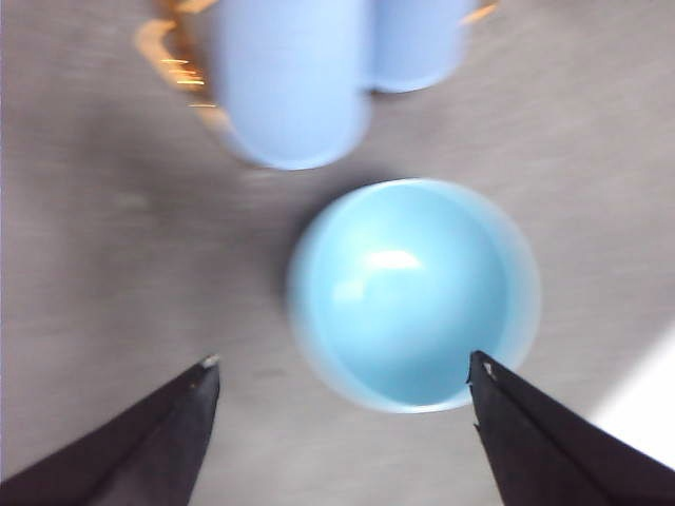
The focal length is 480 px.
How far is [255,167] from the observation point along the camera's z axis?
0.321m

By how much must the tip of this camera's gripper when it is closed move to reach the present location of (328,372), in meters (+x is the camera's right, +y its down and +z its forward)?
(-0.011, 0.043, 0.168)

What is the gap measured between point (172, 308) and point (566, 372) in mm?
250

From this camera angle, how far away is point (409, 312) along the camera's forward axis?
0.301m

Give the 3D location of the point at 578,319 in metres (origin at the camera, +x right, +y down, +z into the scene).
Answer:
(0.153, 0.044, 0.316)

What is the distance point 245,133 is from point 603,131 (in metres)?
0.265

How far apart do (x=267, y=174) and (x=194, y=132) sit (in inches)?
2.24

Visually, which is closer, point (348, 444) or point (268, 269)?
point (348, 444)

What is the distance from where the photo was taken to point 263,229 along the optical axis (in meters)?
0.310

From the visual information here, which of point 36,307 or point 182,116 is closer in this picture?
point 36,307

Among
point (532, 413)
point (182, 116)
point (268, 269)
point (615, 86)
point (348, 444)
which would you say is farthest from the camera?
point (615, 86)

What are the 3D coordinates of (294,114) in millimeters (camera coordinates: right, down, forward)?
(-25, -70, 240)

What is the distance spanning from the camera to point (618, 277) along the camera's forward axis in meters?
0.327

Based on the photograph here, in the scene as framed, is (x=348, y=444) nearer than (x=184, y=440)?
No

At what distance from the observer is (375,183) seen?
32.8 centimetres

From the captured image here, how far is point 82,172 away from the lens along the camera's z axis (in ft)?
1.010

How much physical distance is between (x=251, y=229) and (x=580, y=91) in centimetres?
26.7

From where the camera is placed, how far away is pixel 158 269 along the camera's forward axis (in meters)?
0.296

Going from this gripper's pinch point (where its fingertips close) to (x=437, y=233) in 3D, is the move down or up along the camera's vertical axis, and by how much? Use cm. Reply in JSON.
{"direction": "up", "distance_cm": 4.2}

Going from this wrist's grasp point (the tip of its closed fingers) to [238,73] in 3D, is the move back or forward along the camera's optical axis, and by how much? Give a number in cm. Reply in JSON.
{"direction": "forward", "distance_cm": 10.8}

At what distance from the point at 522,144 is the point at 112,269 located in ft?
0.949

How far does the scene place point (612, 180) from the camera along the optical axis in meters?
0.347

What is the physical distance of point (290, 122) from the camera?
0.245 m

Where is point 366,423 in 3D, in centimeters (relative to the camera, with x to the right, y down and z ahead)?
(1.2, 10.1, 28.6)

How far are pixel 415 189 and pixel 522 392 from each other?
0.186m

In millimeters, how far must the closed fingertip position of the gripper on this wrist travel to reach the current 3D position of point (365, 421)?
178

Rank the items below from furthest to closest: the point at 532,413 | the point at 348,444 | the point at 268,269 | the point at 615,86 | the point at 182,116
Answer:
the point at 615,86
the point at 182,116
the point at 268,269
the point at 348,444
the point at 532,413
